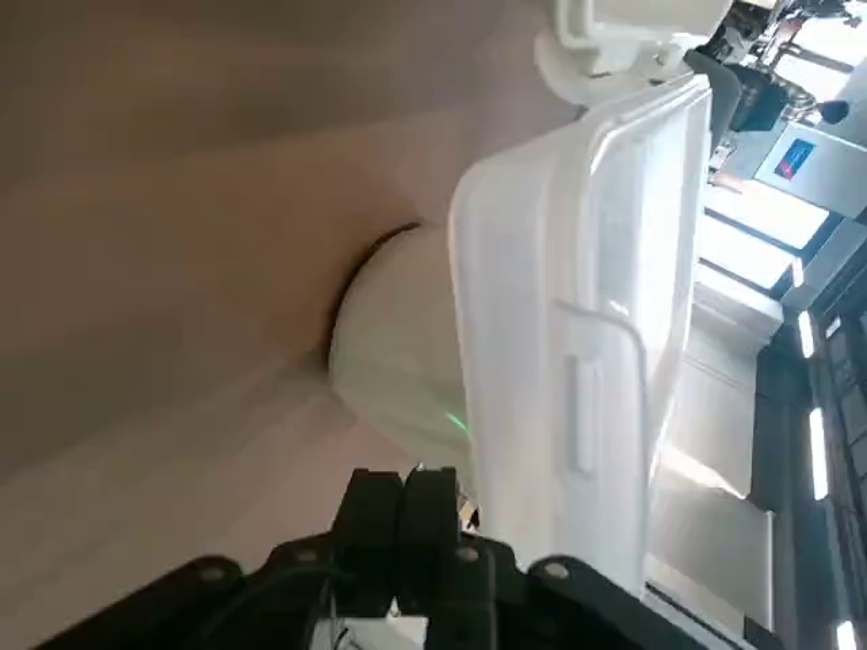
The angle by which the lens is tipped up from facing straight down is 73°.
